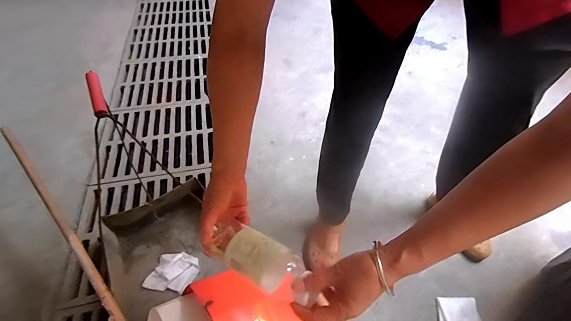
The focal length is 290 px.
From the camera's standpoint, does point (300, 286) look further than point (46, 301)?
No

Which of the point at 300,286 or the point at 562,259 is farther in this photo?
the point at 562,259

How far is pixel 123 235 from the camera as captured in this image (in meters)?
0.87

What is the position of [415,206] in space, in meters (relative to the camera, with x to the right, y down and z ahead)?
(0.437, 0.155, 0.977)

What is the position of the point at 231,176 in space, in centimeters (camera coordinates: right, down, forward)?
(-8.3, 2.5, 44.9)

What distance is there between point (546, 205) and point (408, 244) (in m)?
0.12

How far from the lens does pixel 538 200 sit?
25.6 cm

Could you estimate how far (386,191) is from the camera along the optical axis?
1029 millimetres

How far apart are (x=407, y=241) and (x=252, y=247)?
0.641 ft

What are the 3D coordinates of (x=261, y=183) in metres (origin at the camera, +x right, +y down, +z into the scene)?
(-0.085, 0.081, 1.019)

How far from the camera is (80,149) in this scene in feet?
3.69

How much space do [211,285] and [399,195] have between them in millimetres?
700

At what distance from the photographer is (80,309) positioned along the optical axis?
740 millimetres

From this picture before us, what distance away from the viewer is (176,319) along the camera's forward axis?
60.8 centimetres

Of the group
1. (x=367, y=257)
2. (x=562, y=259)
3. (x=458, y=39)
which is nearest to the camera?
(x=367, y=257)

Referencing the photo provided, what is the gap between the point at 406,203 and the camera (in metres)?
0.99

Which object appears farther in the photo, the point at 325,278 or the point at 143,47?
the point at 143,47

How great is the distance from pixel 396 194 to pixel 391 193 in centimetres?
1.7

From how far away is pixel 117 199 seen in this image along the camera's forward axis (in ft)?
3.21

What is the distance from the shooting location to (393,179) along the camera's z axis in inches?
41.77

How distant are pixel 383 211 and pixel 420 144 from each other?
0.38 meters

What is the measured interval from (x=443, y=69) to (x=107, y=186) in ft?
5.46

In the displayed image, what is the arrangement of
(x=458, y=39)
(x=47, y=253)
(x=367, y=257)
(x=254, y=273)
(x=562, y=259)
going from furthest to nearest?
(x=458, y=39)
(x=47, y=253)
(x=562, y=259)
(x=254, y=273)
(x=367, y=257)
